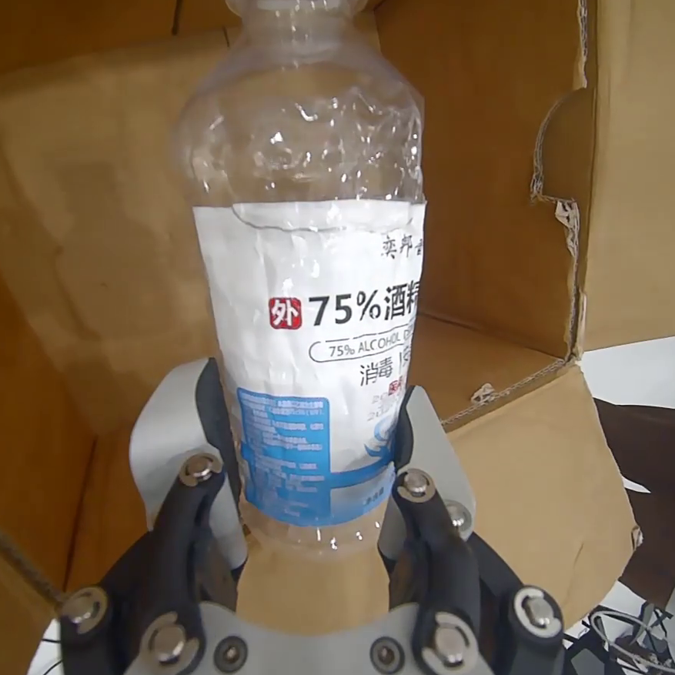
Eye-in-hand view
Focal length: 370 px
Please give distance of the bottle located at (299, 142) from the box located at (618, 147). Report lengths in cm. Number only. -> 18.8
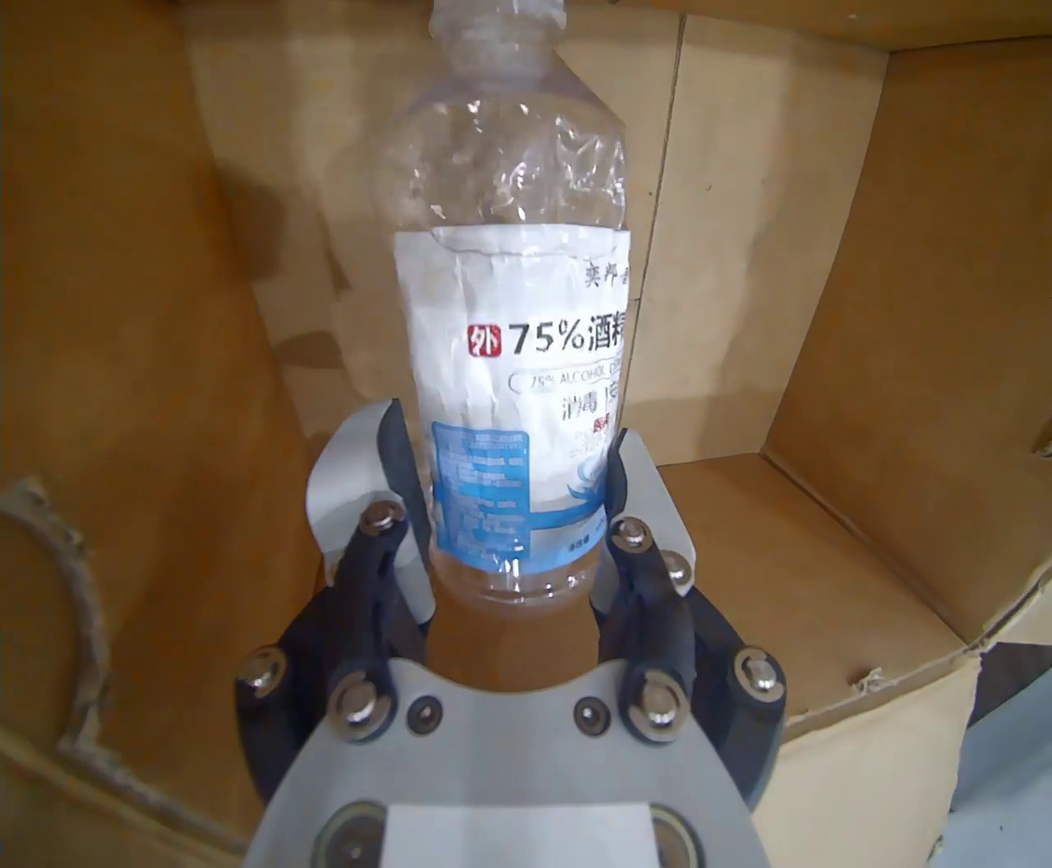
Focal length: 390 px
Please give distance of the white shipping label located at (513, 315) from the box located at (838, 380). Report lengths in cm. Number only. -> 22.6
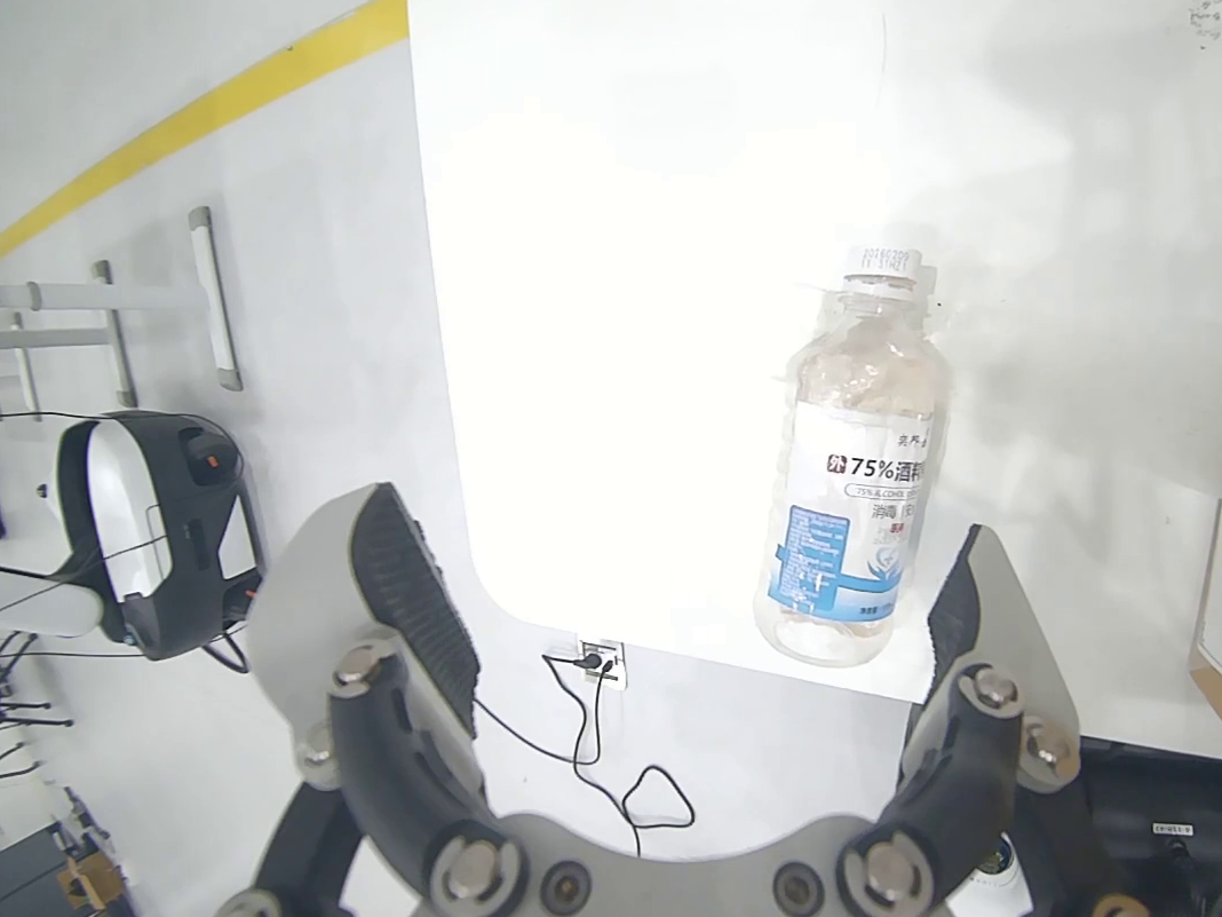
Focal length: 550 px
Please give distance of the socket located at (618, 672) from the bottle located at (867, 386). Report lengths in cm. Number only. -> 103.5
